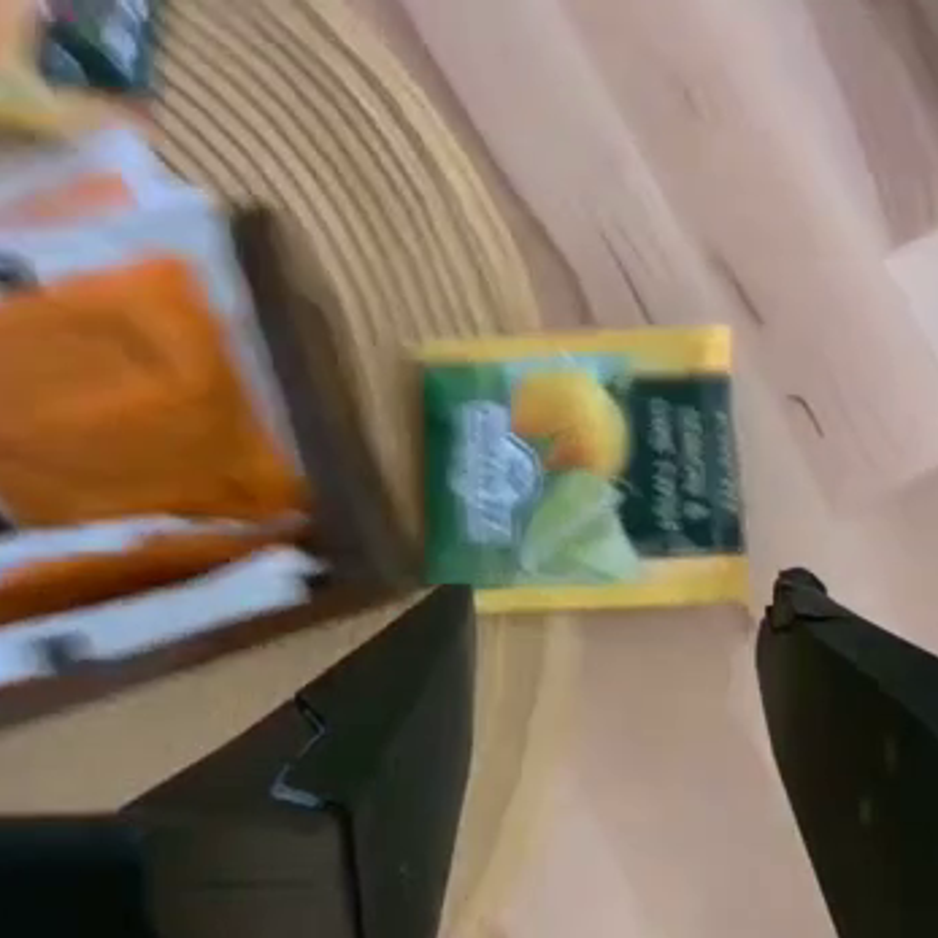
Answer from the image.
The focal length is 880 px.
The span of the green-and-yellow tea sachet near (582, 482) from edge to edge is 7cm.
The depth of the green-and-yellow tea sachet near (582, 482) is 21cm.
